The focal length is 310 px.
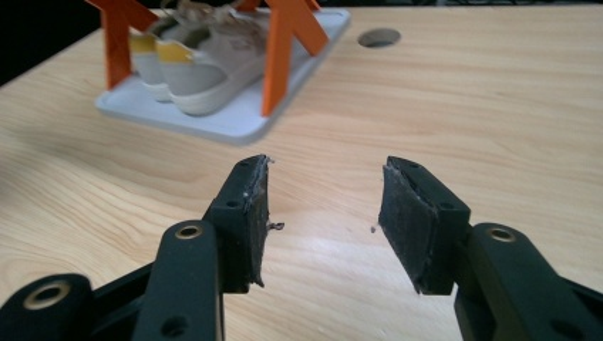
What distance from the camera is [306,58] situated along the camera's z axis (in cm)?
34.2

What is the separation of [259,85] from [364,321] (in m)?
0.243

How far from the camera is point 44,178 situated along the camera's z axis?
0.303m

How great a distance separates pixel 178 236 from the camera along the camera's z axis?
6.9 cm

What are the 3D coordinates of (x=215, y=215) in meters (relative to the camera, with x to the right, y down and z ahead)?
(-0.020, 0.011, 0.074)

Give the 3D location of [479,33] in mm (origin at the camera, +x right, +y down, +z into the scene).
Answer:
(193, -147, 330)

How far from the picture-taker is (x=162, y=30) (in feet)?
0.921

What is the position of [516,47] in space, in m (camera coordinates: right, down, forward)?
(0.212, -0.120, 0.301)

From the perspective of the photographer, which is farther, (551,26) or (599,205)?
(551,26)

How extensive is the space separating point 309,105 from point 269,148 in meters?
0.063

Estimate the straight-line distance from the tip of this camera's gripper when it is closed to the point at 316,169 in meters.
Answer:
0.130

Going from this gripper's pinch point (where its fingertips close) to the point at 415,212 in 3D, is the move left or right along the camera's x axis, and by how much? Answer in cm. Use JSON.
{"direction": "right", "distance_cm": 2.2}

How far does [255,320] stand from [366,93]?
219mm

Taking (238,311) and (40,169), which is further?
(40,169)

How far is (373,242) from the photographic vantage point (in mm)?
193

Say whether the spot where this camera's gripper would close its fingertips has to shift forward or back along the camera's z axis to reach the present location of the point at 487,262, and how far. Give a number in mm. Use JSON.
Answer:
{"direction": "back", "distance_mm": 51}

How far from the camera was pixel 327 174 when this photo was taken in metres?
0.237

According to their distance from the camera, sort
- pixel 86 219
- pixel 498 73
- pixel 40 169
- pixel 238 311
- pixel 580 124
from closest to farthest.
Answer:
pixel 238 311
pixel 580 124
pixel 86 219
pixel 498 73
pixel 40 169

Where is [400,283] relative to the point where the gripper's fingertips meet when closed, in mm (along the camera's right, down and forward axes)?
(47, 57, 61)

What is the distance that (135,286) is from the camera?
6.6cm

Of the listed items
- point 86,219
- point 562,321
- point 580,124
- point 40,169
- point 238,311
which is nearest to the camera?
point 562,321

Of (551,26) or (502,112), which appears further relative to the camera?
(551,26)

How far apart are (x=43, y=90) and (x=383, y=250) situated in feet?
1.715

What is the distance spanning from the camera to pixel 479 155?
0.728ft

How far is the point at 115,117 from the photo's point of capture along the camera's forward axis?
0.353 meters

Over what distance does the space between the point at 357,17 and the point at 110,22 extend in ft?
1.007

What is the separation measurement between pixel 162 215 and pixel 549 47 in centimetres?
38.0
